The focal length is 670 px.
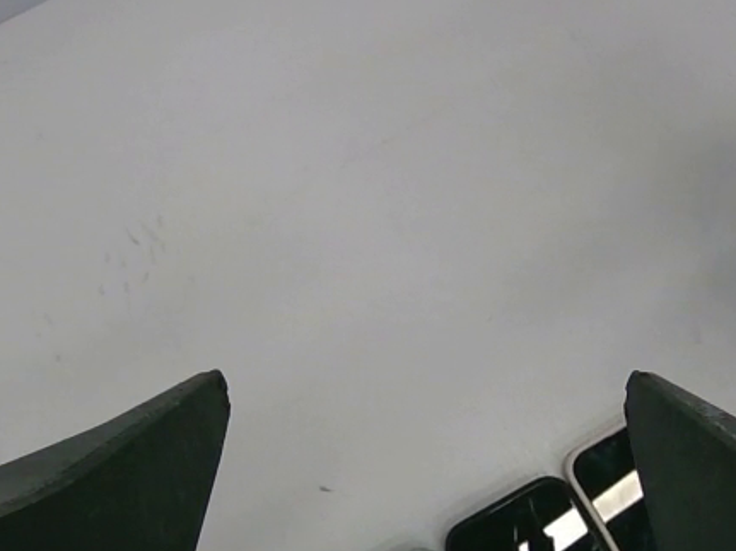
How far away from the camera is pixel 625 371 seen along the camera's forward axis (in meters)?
0.37

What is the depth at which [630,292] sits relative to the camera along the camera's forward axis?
0.38m

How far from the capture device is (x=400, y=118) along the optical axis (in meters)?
0.45

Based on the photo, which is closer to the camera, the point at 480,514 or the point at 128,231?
the point at 480,514

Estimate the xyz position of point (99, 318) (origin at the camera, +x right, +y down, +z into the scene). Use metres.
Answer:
(-0.165, 0.027, 0.430)

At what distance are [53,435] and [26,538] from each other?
1.188 feet

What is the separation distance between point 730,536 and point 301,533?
0.30 meters

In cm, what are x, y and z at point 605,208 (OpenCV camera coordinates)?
(14.8, -4.1, 40.6)

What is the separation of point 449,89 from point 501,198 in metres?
0.09

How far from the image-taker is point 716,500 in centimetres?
9.5

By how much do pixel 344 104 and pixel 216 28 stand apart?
0.395 feet

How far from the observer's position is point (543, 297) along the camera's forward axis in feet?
1.28

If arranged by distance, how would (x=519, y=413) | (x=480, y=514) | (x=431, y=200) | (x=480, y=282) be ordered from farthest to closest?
(x=431, y=200) > (x=480, y=282) > (x=519, y=413) > (x=480, y=514)

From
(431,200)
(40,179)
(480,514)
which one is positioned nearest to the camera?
(480,514)

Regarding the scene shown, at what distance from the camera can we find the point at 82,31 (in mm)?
522

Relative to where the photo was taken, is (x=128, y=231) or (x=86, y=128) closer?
(x=128, y=231)

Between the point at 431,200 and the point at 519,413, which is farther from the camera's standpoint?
the point at 431,200

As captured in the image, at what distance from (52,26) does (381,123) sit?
10.52 inches

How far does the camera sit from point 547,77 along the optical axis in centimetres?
44.9

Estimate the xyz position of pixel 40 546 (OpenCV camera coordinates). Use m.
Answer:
(-0.039, 0.032, 0.081)

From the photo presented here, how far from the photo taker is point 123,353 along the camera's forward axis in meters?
0.42

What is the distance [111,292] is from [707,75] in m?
0.41

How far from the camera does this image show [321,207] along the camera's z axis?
1.430 ft
